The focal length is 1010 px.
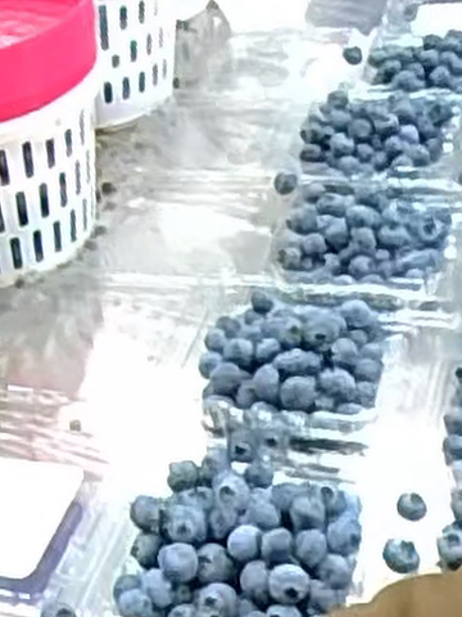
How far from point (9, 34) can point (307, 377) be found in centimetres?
30.3

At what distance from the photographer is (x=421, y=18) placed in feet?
3.019

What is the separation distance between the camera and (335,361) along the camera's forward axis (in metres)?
0.538

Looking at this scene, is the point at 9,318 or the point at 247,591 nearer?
the point at 247,591

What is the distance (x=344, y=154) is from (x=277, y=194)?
57 mm

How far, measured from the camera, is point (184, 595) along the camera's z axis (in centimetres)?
43.3

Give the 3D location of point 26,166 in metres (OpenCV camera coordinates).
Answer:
(-0.121, -0.084, 0.594)

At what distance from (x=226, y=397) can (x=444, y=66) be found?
1.219ft

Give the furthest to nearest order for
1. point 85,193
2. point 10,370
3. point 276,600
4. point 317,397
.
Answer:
point 85,193
point 10,370
point 317,397
point 276,600

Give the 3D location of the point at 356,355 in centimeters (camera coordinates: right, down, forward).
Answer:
(6.6, 2.5, 53.8)

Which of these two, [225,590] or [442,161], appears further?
[442,161]

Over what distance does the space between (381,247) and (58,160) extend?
0.201 m

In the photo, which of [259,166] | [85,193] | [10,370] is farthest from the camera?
[259,166]

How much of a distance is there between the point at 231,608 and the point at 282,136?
0.422 m

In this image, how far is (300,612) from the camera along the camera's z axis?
1.374 ft

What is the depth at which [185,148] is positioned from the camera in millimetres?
756

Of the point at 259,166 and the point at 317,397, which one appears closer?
the point at 317,397

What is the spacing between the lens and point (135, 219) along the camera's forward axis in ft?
2.284

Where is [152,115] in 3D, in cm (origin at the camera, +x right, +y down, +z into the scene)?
(-6.2, -15.2, 79.7)

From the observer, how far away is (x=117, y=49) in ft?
2.467

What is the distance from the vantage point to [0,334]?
2.043 ft

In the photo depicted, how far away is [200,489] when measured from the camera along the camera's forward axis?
0.474 metres
